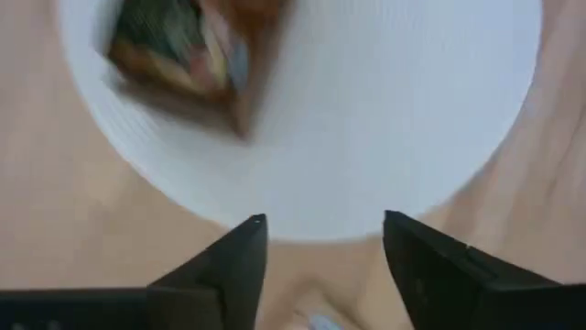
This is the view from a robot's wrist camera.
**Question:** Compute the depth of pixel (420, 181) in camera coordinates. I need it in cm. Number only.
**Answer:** 22.7

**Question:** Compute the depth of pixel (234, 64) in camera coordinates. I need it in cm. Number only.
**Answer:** 17.7

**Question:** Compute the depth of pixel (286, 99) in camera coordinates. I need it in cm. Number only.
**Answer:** 22.5

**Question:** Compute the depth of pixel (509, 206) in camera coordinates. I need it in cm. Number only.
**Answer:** 23.1

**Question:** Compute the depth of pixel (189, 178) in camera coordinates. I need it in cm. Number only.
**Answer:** 21.7

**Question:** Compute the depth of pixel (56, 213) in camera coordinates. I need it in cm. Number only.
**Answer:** 21.1

